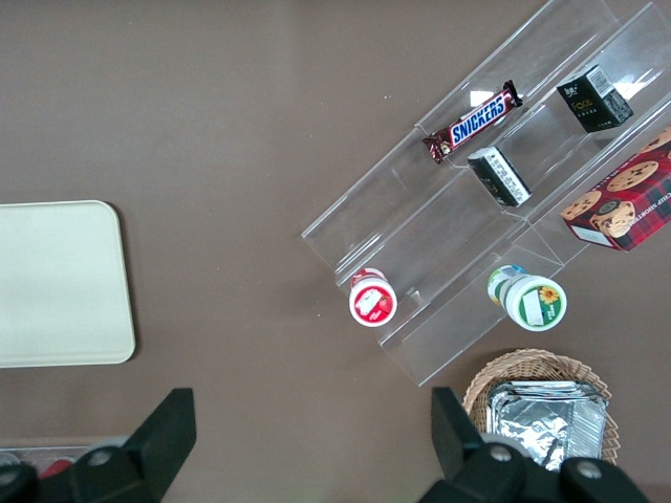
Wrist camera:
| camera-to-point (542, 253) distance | 0.534 m |
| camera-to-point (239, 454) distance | 0.687 m |
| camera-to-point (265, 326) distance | 0.649 m |
